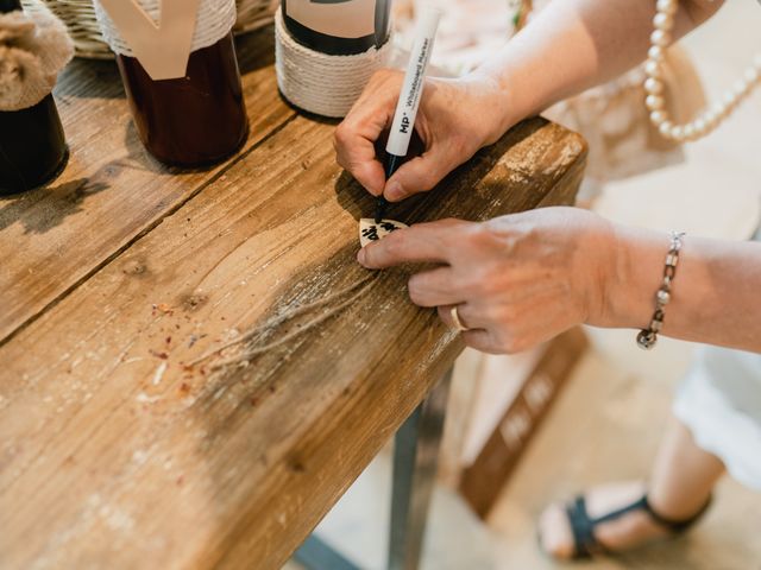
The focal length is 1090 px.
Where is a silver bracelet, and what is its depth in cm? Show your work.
Pixel: (662, 293)
Opposite edges: (646, 349), (680, 232)
Size in the image = √((680 - 646)² + (349 - 232)²) = 122 px
Physical size ≈ 8.1 cm
Distance from the camera = focal length × physical size / size in the image = 1090 × 8.1 / 122 = 72.4 cm
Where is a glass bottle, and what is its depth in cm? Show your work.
Pixel: (189, 107)
Opposite edges: (132, 113), (244, 101)
Size in the image = √((244 - 132)² + (113 - 101)²) = 113 px
Physical size ≈ 7.3 cm
Distance from the camera = focal length × physical size / size in the image = 1090 × 7.3 / 113 = 70.4 cm
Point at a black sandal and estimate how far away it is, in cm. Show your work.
Pixel: (590, 524)
Opposite edges: (571, 530), (706, 510)
Size in the image = √((706 - 571)² + (530 - 510)²) = 136 px
Physical size ≈ 14.7 cm
Distance from the camera = focal length × physical size / size in the image = 1090 × 14.7 / 136 = 117.8 cm
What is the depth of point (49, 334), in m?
0.65
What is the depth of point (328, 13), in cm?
69.9
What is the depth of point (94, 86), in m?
0.78
